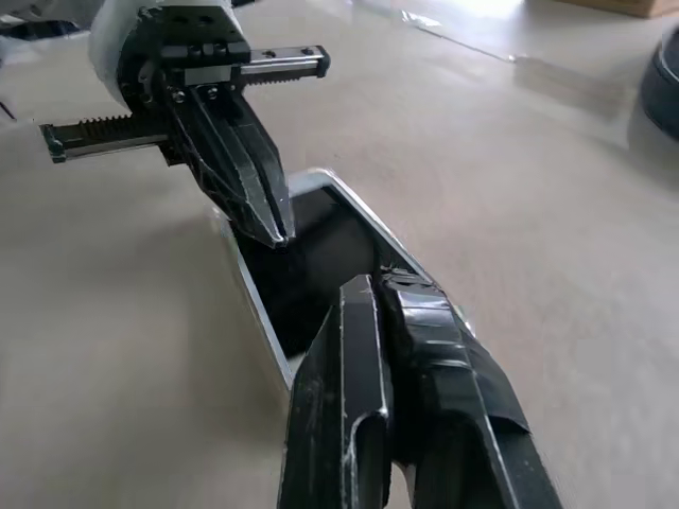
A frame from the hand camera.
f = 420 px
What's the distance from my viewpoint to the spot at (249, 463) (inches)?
4.4
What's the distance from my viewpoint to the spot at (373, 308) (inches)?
2.9
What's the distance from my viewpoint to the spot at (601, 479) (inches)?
4.0
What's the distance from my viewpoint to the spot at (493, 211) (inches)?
7.1
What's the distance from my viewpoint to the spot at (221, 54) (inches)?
6.4
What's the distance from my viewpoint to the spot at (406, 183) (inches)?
7.9
